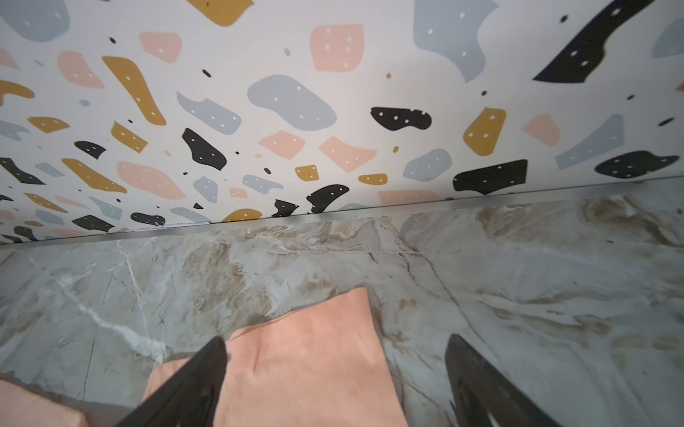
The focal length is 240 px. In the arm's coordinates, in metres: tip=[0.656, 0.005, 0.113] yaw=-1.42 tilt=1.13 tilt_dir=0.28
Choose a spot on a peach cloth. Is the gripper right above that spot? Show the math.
Peach cloth: at (307, 372)
Where the gripper would land: (368, 371)
Gap right in the image ≈ -0.043 m
Gap up in the image ≈ 0.001 m
Image right, in the arm's axes = (cos(yaw), sin(yaw)) = (cos(-1.42), sin(-1.42)) = (0.150, -0.989)
Image up, in the arm's axes = (-sin(yaw), cos(yaw)) = (0.989, 0.150)
Move = gap right × image right + gap up × image up = -0.043 × (0.150, -0.989) + 0.001 × (0.989, 0.150) = (-0.005, 0.043) m
Goal = tip + move = (0.656, 0.005) + (-0.005, 0.043) = (0.651, 0.048) m
Length of the move = √((-0.005)² + 0.043²) = 0.043 m
Lined up (within 0.02 m)? 0.043 ≥ 0.02, so no
